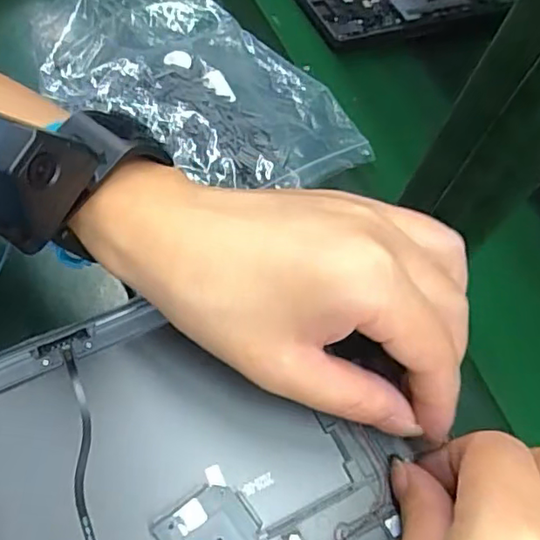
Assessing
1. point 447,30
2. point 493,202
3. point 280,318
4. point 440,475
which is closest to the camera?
point 280,318

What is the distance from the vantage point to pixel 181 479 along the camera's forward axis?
22.3cm

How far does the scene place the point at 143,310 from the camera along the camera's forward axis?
0.25 meters

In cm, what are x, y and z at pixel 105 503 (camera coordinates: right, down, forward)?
(-6.4, 8.7, 21.5)

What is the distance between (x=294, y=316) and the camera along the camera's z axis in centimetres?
18.0

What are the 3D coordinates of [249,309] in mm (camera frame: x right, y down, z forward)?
(-8, 12, 181)

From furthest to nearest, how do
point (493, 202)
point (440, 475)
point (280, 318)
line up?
point (493, 202), point (440, 475), point (280, 318)

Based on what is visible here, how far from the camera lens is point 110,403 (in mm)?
233

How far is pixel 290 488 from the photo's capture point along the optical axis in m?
0.23

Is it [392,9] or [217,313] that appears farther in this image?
[392,9]

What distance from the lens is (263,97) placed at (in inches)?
18.87

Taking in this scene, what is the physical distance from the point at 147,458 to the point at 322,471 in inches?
2.71

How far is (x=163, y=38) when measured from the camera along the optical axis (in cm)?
49.8

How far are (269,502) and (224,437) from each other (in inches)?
1.12

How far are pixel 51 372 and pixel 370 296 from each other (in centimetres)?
14.2

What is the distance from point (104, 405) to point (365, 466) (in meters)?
0.11

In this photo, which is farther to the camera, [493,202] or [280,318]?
[493,202]

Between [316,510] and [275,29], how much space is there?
1.564ft

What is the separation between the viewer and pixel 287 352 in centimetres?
18.8

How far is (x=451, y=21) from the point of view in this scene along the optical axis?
57.1cm

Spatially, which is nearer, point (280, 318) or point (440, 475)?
point (280, 318)

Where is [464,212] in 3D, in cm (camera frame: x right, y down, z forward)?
(10.3, -3.3, 31.3)

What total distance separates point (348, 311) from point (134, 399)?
10.8 cm
